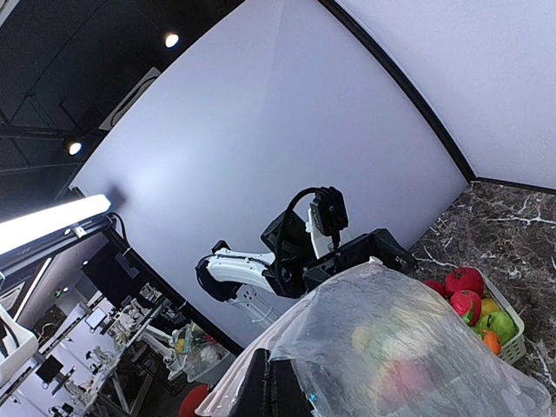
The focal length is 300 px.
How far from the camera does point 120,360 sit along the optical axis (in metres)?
3.229

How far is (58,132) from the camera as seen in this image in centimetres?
280.8

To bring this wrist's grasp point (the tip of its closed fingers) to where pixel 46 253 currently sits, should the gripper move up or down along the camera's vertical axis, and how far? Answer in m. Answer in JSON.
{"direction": "down", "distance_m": 0.047}

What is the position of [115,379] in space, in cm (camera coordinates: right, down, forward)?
(-191.7, 210.3, 292.5)

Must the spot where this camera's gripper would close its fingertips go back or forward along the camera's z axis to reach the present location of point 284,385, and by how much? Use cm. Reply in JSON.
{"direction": "back", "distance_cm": 2.4}

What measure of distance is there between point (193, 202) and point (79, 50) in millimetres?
2711

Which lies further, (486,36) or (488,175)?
(488,175)

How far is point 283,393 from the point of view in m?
0.066

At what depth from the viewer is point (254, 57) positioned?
810 millimetres

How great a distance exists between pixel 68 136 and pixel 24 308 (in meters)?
2.823

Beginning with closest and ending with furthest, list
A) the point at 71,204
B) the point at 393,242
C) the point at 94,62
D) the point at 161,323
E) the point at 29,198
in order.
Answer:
the point at 393,242 → the point at 71,204 → the point at 161,323 → the point at 94,62 → the point at 29,198

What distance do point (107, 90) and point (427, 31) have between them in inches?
142.28

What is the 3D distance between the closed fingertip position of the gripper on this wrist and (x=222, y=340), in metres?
0.949

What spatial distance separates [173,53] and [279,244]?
3.599 m

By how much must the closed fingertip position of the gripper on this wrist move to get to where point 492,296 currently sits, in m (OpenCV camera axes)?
(0.410, 0.110, 0.335)

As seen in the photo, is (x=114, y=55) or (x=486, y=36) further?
(x=114, y=55)

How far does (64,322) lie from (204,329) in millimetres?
3960

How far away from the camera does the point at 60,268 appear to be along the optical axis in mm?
4153

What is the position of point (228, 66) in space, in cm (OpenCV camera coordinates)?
(-12.2, -42.4, 81.1)

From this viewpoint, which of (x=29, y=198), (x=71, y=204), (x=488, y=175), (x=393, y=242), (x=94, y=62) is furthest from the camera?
(x=29, y=198)

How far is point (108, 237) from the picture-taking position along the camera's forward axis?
0.862 meters

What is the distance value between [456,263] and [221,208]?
0.677m

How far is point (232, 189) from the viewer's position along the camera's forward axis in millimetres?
870

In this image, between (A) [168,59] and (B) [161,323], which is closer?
(B) [161,323]

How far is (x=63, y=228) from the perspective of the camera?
1.953 feet

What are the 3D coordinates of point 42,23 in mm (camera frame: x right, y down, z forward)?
(-1942, -1577, 1666)

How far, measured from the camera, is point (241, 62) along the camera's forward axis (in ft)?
2.660
